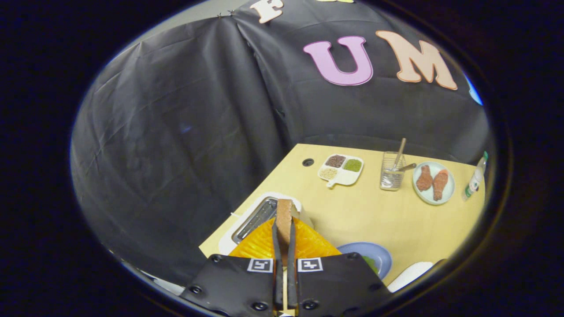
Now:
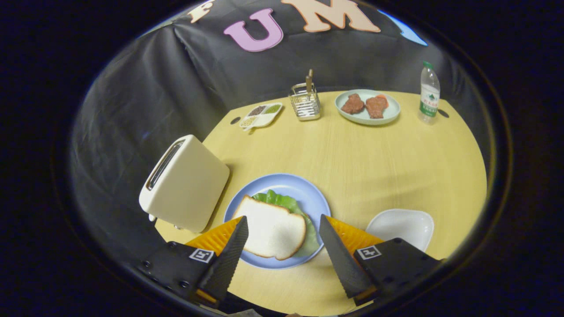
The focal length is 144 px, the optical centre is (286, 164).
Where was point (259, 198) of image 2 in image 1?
hidden
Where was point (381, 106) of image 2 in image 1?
[443, 184]
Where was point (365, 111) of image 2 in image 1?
[431, 188]
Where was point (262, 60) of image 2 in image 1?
[343, 97]
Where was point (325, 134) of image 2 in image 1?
[400, 209]
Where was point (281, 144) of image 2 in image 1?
[364, 211]
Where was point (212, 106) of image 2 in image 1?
[278, 134]
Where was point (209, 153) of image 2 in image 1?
[306, 217]
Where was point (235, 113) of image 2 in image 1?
[306, 152]
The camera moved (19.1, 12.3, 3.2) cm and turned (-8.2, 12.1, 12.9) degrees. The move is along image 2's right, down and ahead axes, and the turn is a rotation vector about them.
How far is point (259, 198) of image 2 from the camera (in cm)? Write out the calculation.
In image 1: hidden, so can't triangulate
Depth by eye: about 26.8 cm
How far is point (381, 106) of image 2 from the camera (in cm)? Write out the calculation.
In image 1: (443, 184)
Lens distortion: too large to triangulate
Depth by eye: about 33.2 cm
